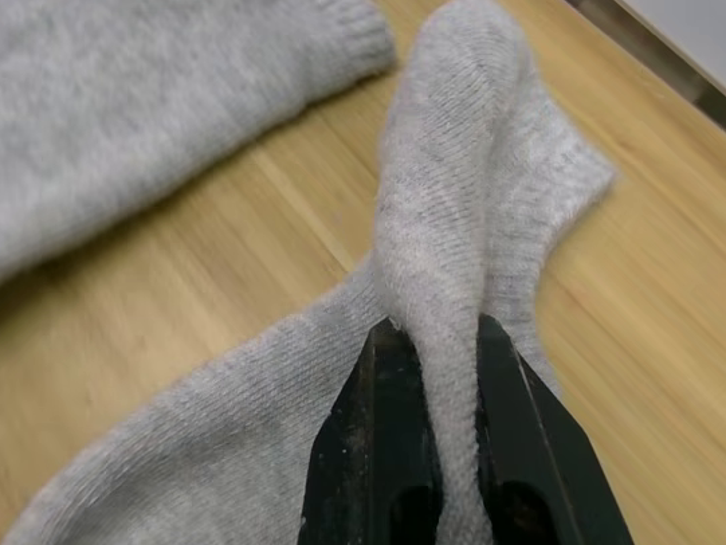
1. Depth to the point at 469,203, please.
9.4 centimeters.
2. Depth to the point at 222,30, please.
13.0 centimeters.
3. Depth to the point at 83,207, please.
11.2 centimeters.
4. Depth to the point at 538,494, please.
5.7 centimeters.
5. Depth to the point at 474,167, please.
9.7 centimeters.
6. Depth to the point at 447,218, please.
9.1 centimeters.
